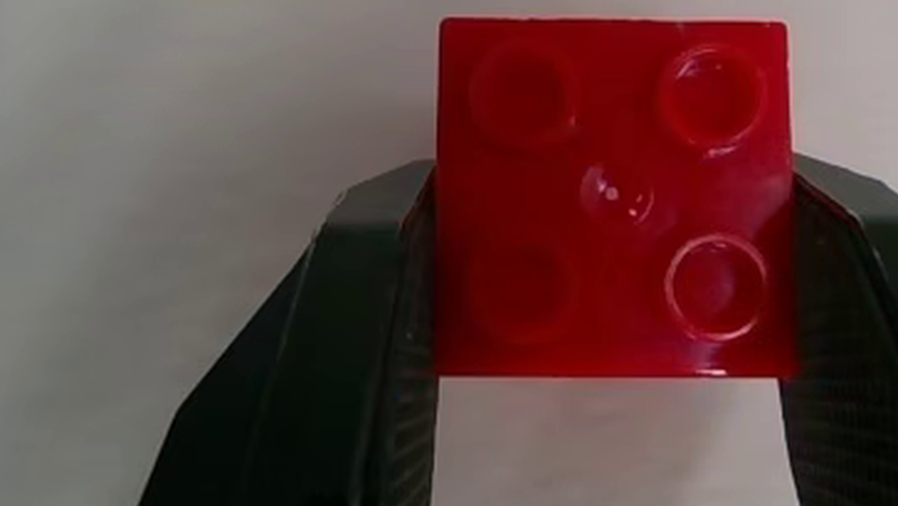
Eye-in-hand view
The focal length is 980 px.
Estimate the red cube's real width, not how big it looks in the image.
Options: 2.0 cm | 3.1 cm | 4.7 cm
Answer:
3.1 cm
From where this photo was taken, how far away is the red cube?
Options: 4.4 cm | 8.4 cm
Answer:
8.4 cm
